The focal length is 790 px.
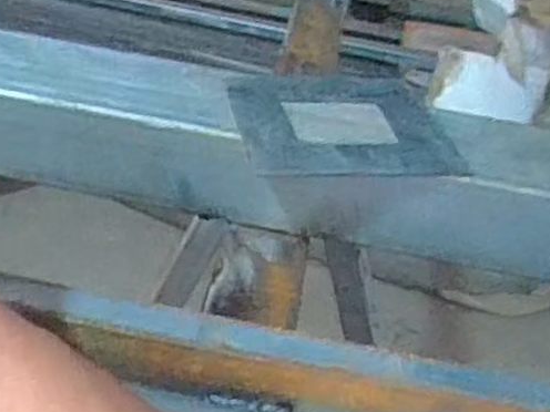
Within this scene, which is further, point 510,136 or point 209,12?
point 209,12

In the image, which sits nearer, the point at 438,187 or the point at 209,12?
the point at 438,187

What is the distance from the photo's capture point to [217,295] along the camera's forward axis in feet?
1.32

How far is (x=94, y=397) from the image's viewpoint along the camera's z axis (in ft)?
0.69

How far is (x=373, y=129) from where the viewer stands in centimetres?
44.0

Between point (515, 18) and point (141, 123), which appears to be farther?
point (515, 18)

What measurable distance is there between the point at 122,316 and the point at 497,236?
0.23 meters

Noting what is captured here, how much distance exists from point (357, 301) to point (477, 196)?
0.10m

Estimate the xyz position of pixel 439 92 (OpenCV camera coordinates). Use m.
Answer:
(0.417, -0.288, 2.013)

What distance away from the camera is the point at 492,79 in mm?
1849

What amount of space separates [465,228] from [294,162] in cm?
10.8

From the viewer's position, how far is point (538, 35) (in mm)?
1721

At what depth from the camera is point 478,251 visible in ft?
1.47

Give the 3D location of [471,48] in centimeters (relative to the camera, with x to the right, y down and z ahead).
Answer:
(48.3, -38.8, 195.0)

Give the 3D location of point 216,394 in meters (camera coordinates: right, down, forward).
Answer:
(-0.022, 0.071, 0.296)

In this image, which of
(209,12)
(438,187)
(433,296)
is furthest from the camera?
(209,12)

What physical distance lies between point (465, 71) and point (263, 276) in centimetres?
162.4

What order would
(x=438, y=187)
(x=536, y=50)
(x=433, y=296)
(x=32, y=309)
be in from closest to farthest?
1. (x=32, y=309)
2. (x=438, y=187)
3. (x=433, y=296)
4. (x=536, y=50)

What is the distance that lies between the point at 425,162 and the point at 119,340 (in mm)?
200

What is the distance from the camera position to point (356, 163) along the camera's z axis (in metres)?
0.41

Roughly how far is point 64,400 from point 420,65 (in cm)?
225.1

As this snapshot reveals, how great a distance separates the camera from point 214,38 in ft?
9.13

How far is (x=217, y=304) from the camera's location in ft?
1.30
